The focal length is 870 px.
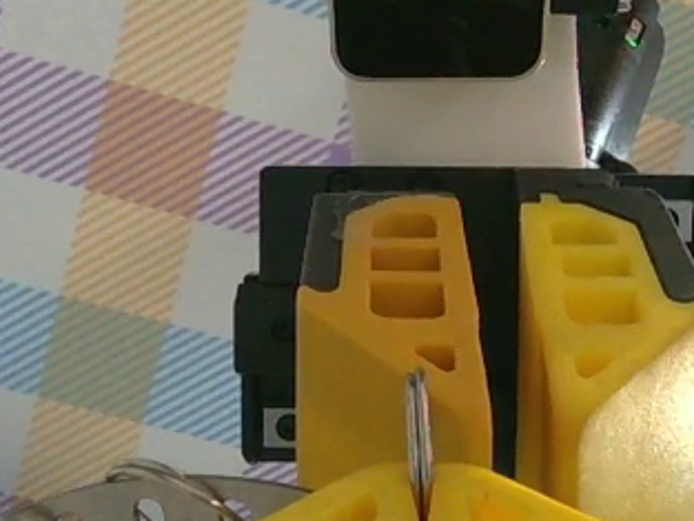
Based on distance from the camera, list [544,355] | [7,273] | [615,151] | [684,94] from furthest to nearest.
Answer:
[7,273]
[684,94]
[615,151]
[544,355]

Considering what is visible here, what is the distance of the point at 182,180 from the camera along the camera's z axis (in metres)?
0.684

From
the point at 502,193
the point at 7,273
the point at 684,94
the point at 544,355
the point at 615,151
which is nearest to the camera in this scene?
the point at 544,355

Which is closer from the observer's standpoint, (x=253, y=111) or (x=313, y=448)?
(x=313, y=448)

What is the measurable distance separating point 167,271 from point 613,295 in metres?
0.608

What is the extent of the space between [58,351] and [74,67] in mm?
227

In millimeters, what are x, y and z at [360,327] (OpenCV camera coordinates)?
(2, 8, 114)

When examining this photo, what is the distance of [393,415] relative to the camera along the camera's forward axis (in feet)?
0.351

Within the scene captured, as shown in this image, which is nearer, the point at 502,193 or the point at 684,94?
the point at 502,193

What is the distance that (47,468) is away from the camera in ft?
2.455

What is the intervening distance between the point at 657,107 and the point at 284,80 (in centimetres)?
29.0

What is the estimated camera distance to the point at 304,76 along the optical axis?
660 mm

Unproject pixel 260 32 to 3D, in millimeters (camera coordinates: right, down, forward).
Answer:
(-65, -173, 652)

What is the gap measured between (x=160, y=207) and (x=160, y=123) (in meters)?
0.066

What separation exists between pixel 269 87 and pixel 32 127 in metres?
0.184

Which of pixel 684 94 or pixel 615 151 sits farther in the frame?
pixel 684 94

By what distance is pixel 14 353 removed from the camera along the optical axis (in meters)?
0.725

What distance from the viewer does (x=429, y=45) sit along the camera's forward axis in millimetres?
164

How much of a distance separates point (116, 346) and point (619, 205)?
62.1cm

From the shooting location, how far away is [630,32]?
24.2 centimetres

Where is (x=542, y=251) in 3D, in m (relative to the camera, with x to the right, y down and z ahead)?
(0.030, -0.001, 0.134)

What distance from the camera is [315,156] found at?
2.217ft

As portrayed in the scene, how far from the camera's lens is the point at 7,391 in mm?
733
